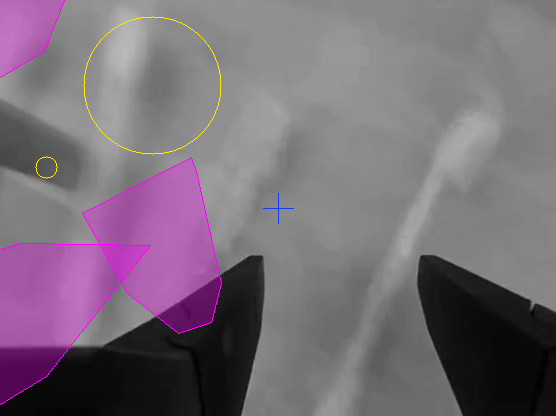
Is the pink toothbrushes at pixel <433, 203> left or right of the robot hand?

right

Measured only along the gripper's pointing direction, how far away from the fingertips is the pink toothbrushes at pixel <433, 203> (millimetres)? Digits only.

57

